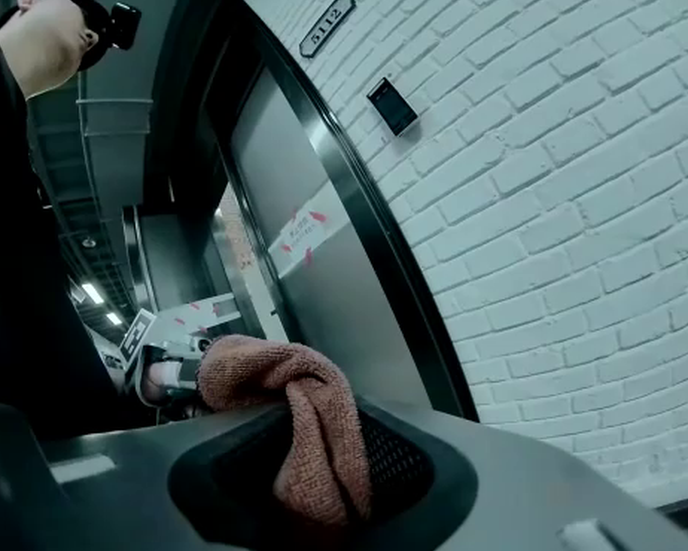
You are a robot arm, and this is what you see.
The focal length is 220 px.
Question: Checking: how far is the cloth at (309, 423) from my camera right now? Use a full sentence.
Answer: The camera sees the cloth at (309, 423) at a depth of 0.088 m.

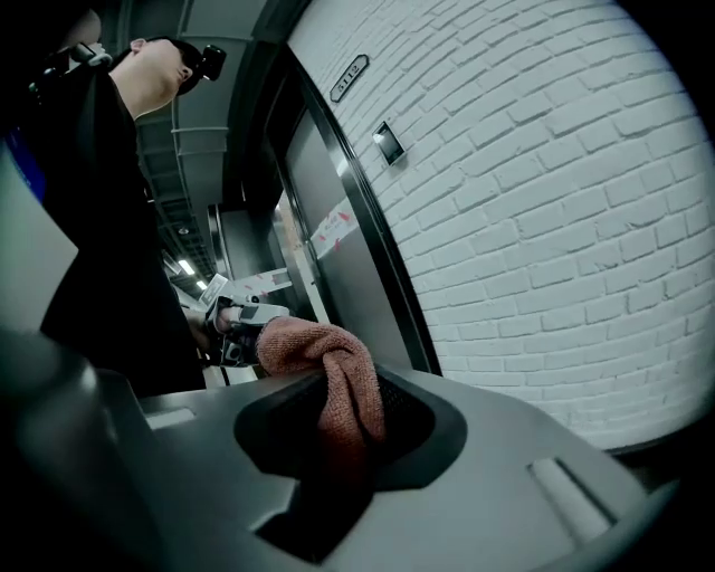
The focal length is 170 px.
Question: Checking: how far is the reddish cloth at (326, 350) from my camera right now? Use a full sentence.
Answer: The camera sees the reddish cloth at (326, 350) at a depth of 0.101 m.

